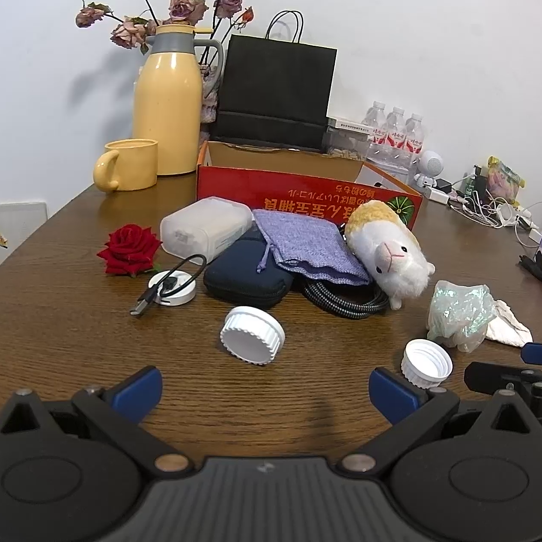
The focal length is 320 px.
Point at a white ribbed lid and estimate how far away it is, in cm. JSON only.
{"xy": [250, 334], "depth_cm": 18.8}
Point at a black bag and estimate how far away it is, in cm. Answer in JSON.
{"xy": [231, 278], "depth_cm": 24.8}
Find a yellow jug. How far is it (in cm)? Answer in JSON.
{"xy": [167, 110], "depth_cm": 48.6}
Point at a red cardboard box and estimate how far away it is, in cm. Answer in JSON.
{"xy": [319, 185], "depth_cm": 39.1}
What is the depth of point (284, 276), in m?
0.254
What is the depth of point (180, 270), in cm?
29.3
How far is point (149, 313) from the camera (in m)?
0.237
